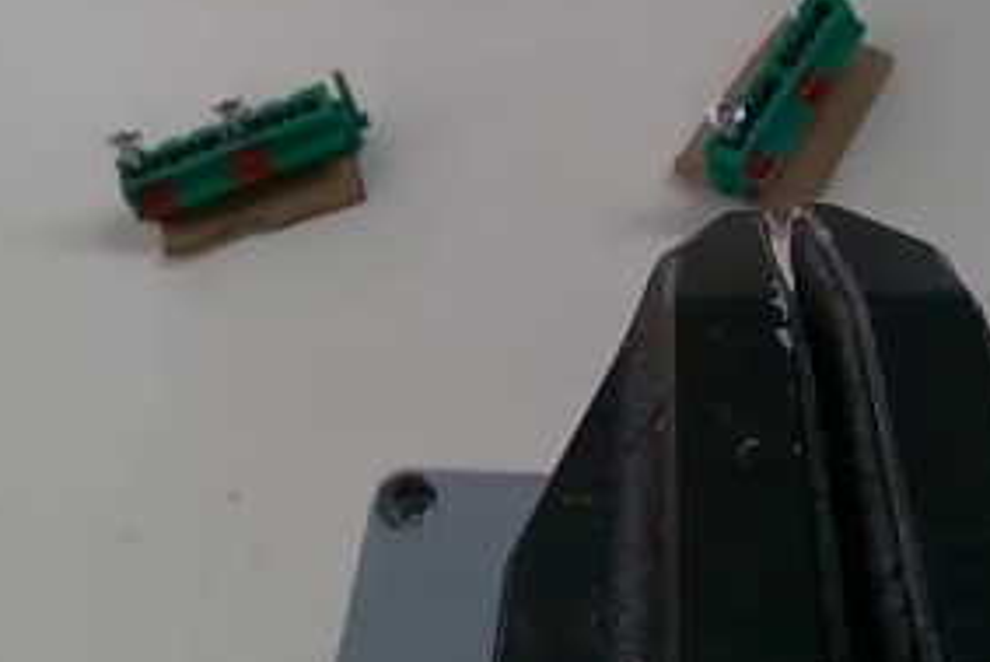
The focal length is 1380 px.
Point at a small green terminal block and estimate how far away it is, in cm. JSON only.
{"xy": [760, 124], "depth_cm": 25.6}
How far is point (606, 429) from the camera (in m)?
0.072
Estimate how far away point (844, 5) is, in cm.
26.9
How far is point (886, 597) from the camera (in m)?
0.062
